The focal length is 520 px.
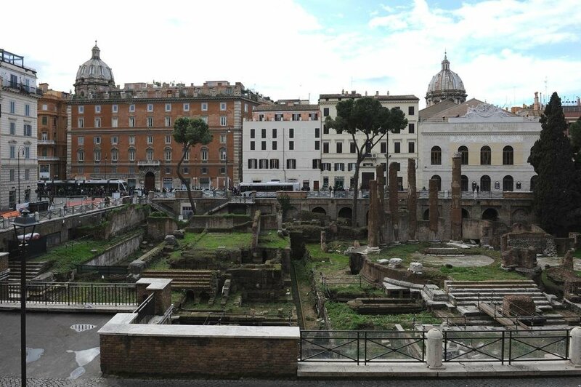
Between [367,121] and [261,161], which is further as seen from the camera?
[261,161]

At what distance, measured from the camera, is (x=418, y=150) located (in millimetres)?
62250

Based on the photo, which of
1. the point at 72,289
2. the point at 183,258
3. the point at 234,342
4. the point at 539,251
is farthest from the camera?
the point at 539,251

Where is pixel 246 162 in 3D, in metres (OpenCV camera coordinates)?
(-5.57, -3.91, 65.75)

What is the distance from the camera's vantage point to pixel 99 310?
13.3 m

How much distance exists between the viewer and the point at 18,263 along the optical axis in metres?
25.6

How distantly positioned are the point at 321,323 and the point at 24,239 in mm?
15191

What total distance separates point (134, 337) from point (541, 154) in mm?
44748

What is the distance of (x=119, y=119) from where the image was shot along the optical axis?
70625 mm

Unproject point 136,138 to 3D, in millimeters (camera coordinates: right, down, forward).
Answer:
(-20767, -7413, 70125)

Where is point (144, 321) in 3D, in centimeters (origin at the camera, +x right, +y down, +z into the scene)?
(-331, 288, 1172)

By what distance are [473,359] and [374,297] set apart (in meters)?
13.4

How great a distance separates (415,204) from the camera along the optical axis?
38.5m

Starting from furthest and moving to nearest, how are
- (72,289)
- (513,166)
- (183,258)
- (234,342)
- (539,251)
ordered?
(513,166) → (539,251) → (183,258) → (72,289) → (234,342)

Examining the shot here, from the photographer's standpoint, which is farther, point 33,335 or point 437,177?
point 437,177

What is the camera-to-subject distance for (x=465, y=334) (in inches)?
536

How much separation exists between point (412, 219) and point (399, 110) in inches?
552

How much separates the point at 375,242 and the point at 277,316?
14.0 meters

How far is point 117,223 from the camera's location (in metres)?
38.7

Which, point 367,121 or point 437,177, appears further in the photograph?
point 437,177

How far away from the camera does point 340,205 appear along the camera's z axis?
53906 millimetres

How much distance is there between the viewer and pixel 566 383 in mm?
9820

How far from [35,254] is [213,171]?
4125 cm
